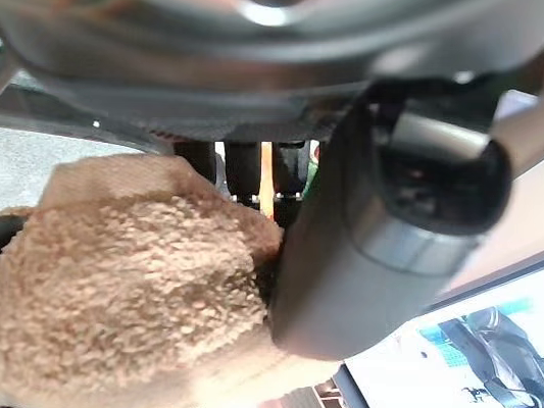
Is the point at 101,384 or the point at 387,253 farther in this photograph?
the point at 101,384

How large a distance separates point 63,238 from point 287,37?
0.090 meters

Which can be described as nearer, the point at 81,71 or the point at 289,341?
the point at 81,71

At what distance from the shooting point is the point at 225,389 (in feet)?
0.293

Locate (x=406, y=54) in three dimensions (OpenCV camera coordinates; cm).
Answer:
(2.2, -2.4, 5.3)

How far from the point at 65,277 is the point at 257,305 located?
0.209ft

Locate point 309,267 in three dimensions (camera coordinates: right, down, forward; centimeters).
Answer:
(0.8, 1.4, 6.7)

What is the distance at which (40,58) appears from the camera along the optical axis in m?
0.060

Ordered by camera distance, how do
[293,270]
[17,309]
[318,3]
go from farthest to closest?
[17,309]
[293,270]
[318,3]

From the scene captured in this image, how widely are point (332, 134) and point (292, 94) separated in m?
0.011

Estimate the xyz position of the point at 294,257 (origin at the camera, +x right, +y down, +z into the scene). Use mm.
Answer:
(5, 13, 73)

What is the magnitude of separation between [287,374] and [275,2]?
3.68 inches

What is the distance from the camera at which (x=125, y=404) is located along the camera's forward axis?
8.6 cm

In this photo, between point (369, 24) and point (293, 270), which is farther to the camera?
point (293, 270)

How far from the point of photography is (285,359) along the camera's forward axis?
90 millimetres

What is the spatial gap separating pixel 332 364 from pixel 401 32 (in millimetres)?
89

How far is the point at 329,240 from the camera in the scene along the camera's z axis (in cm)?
6.1

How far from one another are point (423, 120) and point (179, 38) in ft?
0.142

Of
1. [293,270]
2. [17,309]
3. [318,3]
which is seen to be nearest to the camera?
[318,3]

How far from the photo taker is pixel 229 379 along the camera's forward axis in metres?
0.088

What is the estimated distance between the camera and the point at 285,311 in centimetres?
7.8

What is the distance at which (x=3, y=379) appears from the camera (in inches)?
3.66

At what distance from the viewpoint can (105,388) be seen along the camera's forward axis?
0.280 feet
